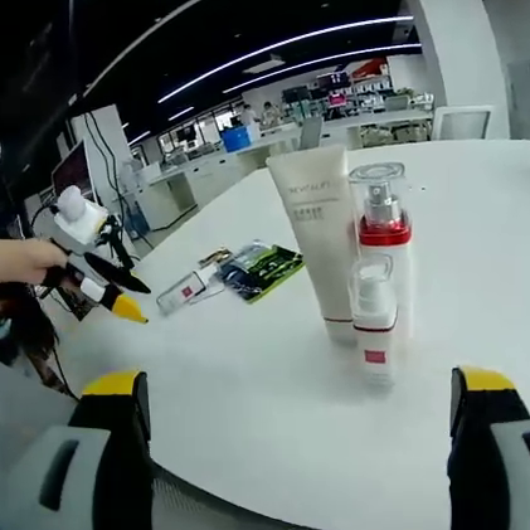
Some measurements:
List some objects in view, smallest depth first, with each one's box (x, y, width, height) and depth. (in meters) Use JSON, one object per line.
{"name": "clear small bottle", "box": [349, 254, 49, 132], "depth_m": 0.153}
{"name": "red and white bottle", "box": [349, 162, 66, 177], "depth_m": 0.170}
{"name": "white squeeze tube", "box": [267, 146, 91, 196], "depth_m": 0.184}
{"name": "green and black packet", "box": [219, 240, 84, 63], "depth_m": 0.426}
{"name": "office chair", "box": [431, 106, 64, 35], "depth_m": 0.924}
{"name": "office chair", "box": [298, 116, 26, 35], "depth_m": 2.036}
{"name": "blue box", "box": [220, 126, 31, 26], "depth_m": 2.639}
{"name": "office chair", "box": [384, 94, 26, 18], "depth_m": 3.472}
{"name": "computer monitor", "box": [316, 70, 35, 21], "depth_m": 4.109}
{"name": "computer monitor", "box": [282, 86, 29, 17], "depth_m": 4.453}
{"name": "computer monitor", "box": [176, 126, 20, 16], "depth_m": 4.935}

